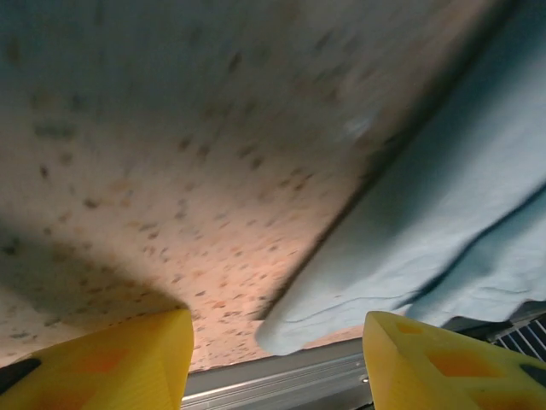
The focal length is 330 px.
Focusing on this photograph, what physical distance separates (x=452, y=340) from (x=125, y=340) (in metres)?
0.071

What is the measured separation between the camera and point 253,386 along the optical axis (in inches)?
7.53

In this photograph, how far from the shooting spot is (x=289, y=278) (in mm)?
97

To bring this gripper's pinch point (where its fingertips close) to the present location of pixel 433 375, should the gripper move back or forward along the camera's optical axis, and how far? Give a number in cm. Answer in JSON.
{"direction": "back", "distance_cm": 3.4}

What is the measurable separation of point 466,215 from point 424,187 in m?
0.030

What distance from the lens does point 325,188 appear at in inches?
2.73

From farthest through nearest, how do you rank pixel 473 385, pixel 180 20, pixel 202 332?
pixel 202 332
pixel 473 385
pixel 180 20

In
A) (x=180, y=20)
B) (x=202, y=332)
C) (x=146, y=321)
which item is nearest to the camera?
(x=180, y=20)

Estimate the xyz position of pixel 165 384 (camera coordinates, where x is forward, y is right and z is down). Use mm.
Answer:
(73, -24, 40)

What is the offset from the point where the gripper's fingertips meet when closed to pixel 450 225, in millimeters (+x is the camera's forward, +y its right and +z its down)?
(1, 49, -28)

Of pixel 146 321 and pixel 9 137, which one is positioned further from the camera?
pixel 146 321

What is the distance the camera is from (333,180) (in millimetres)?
68

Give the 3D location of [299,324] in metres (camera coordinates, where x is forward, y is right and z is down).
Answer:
(0.111, 0.009, 0.040)

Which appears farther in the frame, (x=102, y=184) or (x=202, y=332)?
(x=202, y=332)

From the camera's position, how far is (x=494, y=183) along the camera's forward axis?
8.3cm

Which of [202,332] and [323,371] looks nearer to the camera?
[202,332]

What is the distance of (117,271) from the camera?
6.8 cm

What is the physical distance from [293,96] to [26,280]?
5.8 cm

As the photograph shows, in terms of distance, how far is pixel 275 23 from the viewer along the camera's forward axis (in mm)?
40

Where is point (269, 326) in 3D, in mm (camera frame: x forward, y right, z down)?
(111, -1, 41)

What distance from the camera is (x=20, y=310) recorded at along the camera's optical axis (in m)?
0.067

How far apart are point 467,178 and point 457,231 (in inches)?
1.21

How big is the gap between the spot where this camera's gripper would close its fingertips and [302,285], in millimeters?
13

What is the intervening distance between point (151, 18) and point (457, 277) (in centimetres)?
12.9

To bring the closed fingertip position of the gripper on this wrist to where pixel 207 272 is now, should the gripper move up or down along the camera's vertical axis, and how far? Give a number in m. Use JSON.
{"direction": "up", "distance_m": 0.018}

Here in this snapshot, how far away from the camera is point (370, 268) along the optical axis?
0.093m
